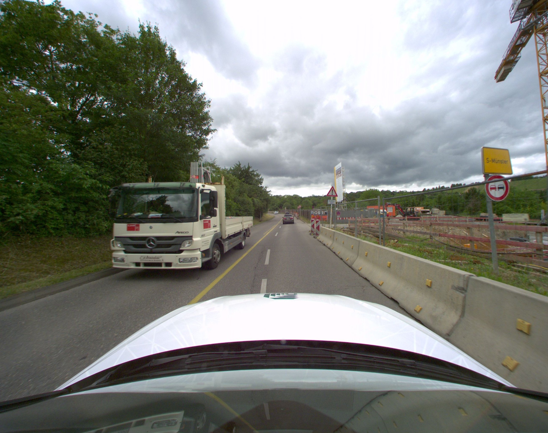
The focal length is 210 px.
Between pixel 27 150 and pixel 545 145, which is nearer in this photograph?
pixel 27 150

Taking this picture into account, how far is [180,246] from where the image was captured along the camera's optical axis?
17.8ft

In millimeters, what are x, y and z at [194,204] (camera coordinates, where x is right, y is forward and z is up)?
(-2841, 6987, 355)

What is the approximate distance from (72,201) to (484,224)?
48.3 ft

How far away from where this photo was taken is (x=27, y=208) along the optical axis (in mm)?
5687

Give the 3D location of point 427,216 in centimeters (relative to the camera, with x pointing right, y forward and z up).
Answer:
(1674, 2298, -13)

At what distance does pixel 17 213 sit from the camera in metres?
5.58

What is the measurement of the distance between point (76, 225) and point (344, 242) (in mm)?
9739

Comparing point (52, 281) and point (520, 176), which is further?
point (52, 281)

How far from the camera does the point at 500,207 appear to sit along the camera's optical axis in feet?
200

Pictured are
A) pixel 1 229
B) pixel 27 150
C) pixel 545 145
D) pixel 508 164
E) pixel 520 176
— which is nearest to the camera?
pixel 520 176

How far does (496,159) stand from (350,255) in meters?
4.14

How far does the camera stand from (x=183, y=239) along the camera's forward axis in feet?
17.8

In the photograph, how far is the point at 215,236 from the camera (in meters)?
6.07

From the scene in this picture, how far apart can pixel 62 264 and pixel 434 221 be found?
14279 millimetres

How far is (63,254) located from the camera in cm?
624

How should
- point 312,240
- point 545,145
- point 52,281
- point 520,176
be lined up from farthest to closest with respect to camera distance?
1. point 545,145
2. point 312,240
3. point 52,281
4. point 520,176

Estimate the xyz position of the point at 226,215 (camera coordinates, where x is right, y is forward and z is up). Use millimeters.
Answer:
(-1781, 7111, -4)

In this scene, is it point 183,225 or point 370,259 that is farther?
point 183,225

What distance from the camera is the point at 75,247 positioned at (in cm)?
681

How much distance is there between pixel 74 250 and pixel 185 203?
150 inches

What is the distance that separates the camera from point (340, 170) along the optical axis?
30.1 metres

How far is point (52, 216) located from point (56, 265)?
1.76 m
